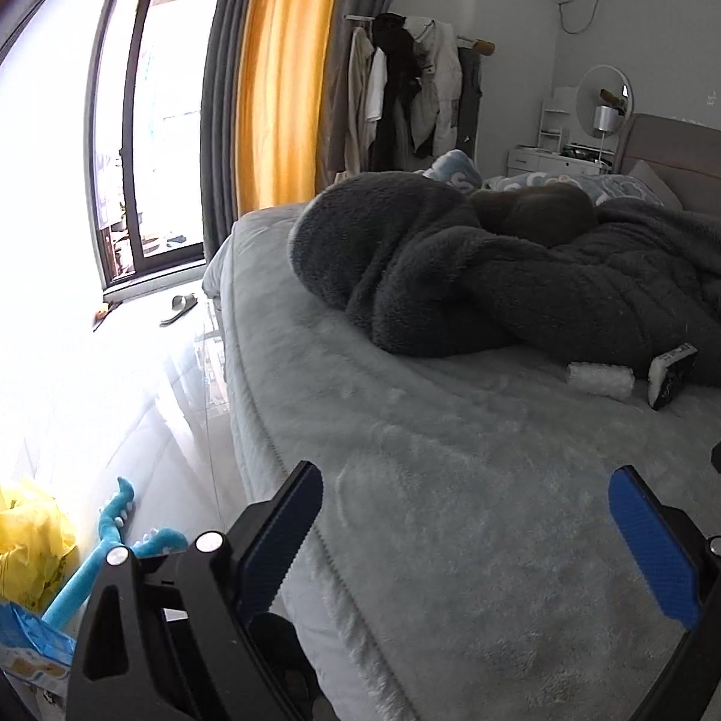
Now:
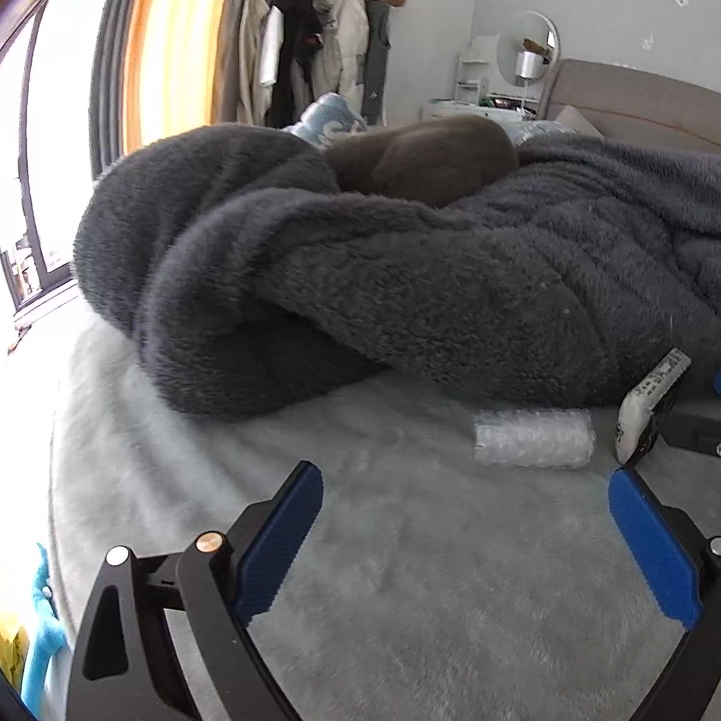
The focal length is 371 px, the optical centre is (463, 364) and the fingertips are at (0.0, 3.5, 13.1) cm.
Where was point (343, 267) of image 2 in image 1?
[512, 273]
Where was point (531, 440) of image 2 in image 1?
[599, 376]
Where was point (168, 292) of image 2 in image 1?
[411, 270]
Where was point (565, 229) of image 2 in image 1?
[624, 269]
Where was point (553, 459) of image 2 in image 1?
[610, 388]
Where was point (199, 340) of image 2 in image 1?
[425, 298]
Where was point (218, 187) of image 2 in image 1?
[423, 216]
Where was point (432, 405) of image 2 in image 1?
[541, 364]
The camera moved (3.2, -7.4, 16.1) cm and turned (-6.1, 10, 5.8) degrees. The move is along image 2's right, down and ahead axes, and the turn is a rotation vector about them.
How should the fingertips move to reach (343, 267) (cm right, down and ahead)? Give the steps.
In image 1: (512, 273)
Lens distortion: too large to triangulate
Depth by eye ≈ 15.5 cm
Right of the camera ≈ -5.4 cm
Down from the camera ≈ -4.3 cm
Offset = (right, down, depth) − fingertips = (-5.4, -4.3, 15.5) − (0.0, 3.5, 13.1) = (-5.4, -7.8, 2.4) cm
Between the fingers? no
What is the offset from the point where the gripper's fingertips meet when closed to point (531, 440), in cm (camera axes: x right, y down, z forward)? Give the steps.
In image 1: (599, 376)
Lens distortion: small
With the camera's turn undone = (599, 376) rotated by (6.1, -10, -5.8) degrees = (528, 327)
Shift in y = 327 − 440 = -113 px
Pixels from centre = 327 − 364 = -37 px
Depth = (focal length × move down − pixels from centre × move ahead) / shift = (371 × (-7.4) − (-37) × 16.1) / (-113) = (-2745.4 − (-595.7)) / (-113) = -2149.7 / (-113) = 19.0 cm
Right of the camera ≈ 3.6 cm
Down from the camera ≈ 4.0 cm
Offset = (right, down, depth) − fingertips = (3.6, 4.0, 19.0) − (0.0, 3.5, 13.1) = (3.6, 0.5, 5.9) cm
Between the fingers? no
